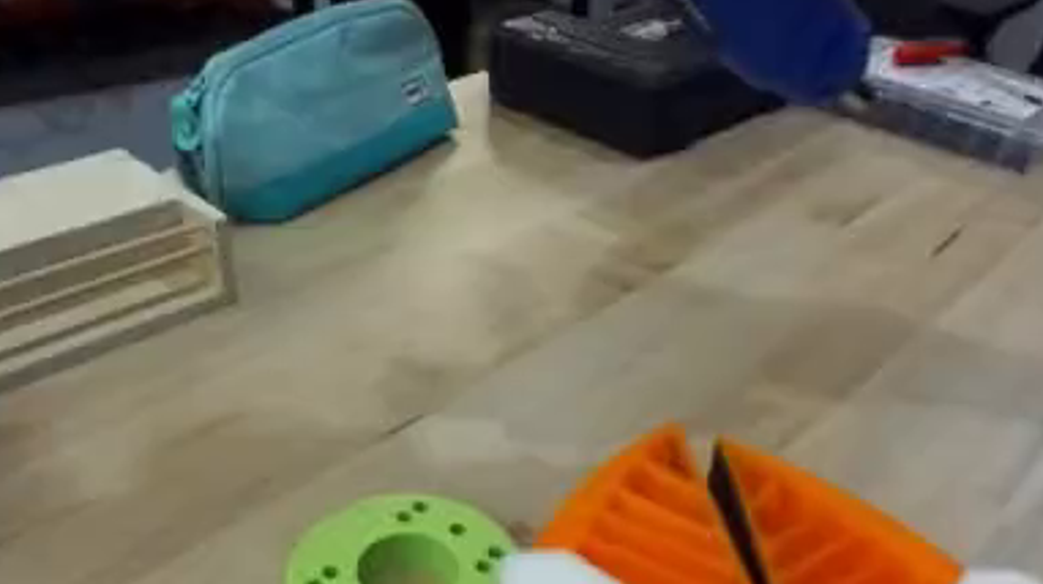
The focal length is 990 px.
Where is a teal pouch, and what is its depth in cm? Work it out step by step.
Pixel: (309, 99)
Edge pixels: (273, 27), (346, 188)
Size in the image = sqrt((346 - 273)^2 + (188 - 27)^2) = 177 px
True size ≈ 10.6 cm
Distance = focal length * true size / size in the image = 990 * 10.6 / 177 = 59.3 cm
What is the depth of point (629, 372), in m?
0.514
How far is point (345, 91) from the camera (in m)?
0.647
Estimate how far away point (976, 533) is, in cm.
43.1
